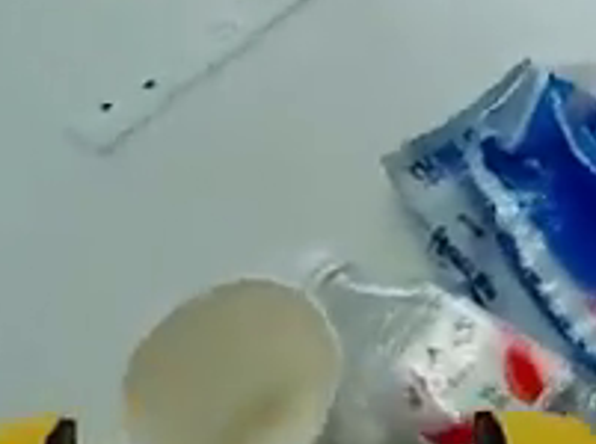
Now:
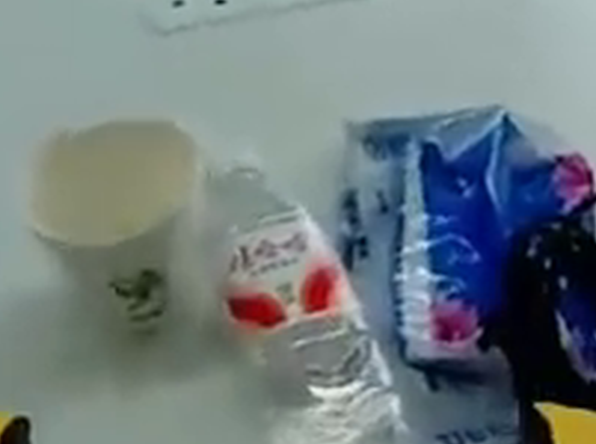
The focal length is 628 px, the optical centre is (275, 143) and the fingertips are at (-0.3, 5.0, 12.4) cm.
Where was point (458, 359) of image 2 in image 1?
out of view
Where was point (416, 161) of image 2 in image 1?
[482, 165]
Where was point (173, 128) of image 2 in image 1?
[255, 285]
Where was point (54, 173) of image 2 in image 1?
[147, 396]
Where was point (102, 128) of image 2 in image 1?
[170, 320]
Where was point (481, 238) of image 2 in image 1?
out of view
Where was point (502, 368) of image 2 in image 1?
out of view
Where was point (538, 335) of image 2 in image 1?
out of view
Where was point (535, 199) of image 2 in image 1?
out of view
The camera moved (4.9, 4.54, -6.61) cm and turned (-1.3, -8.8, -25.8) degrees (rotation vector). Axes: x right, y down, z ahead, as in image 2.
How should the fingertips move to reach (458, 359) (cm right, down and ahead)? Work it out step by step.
Match in image 1: out of view, so can't triangulate
Estimated depth ≈ 24.9 cm
Right of the camera ≈ 7.8 cm
Down from the camera ≈ 9.2 cm
Offset = (right, down, depth) - fingertips = (7.8, 9.2, 24.9) - (-0.3, 5.0, 12.4) = (8.1, 4.2, 12.5) cm
Between the fingers? no
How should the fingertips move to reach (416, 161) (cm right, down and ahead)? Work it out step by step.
Match in image 1: (482, 165)
Lens distortion: small
Without the rotation = (482, 165) rotated by (1.3, 8.8, 25.8) degrees = (562, 268)
Parallax in x = 562 - 416 = 146 px
Pixels from centre = 562 - 275 = 287 px
Depth = (focal length · move right - pixels from centre · move ahead) / parallax = (628 · 4.9 - 287 · (-6.61)) / 146 = (3077.2 - (-1897.07)) / 146 = 4974.27 / 146 = 34.1 cm
Right of the camera = (x - centre x) · depth / focal length = (416 - 275) · 34.1 / 628 = 7.7 cm
Down from the camera = (y - centre y) · depth / focal length = (161 - 143) · 34.1 / 628 = 1.0 cm
Offset = (right, down, depth) - fingertips = (7.7, 1.0, 34.1) - (-0.3, 5.0, 12.4) = (8.0, -4.0, 21.7) cm
Between the fingers? no
